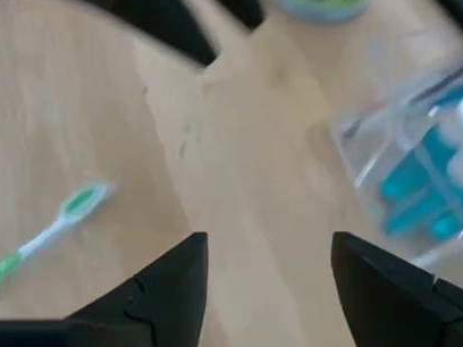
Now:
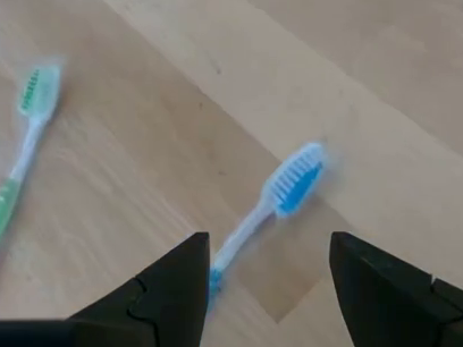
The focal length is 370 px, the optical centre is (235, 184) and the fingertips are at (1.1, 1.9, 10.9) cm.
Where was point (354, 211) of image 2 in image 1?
out of view
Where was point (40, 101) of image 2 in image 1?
[81, 210]
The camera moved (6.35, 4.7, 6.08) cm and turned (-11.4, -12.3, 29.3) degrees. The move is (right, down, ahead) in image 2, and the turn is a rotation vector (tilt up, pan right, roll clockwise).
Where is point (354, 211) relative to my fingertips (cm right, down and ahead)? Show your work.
Same point in image 1: out of view, so can't triangulate
Depth by eye: about 14.4 cm
Right of the camera = (x - centre x) * depth / focal length = (354 - 235) * 14.4 / 370 = 4.6 cm
Down from the camera = (y - centre y) * depth / focal length = (211 - 184) * 14.4 / 370 = 1.1 cm
Offset = (right, down, depth) - fingertips = (4.6, 1.1, 14.4) - (1.1, 1.9, 10.9) = (3.5, -0.8, 3.5) cm
Would closing now pinch that exact spot? no
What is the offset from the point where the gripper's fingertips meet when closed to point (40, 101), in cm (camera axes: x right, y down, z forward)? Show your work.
Same point in image 1: (81, 210)
Lens distortion: small
Without the rotation = (81, 210) rotated by (11.4, 12.3, -29.3) degrees = (178, 188)
Parallax in x = 178 - 40 = 138 px
Pixels from centre = 178 - 235 = -57 px
Depth = (focal length * move right - pixels from centre * move ahead) / parallax = (370 * 6.35 - (-57) * 6.08) / 138 = (2349.5 - (-346.56)) / 138 = 2696.06 / 138 = 19.5 cm
Right of the camera = (x - centre x) * depth / focal length = (40 - 235) * 19.5 / 370 = -10.3 cm
Down from the camera = (y - centre y) * depth / focal length = (101 - 184) * 19.5 / 370 = -4.4 cm
Offset = (right, down, depth) - fingertips = (-10.3, -4.4, 19.5) - (1.1, 1.9, 10.9) = (-11.4, -6.3, 8.6) cm
Would closing now pinch that exact spot? no
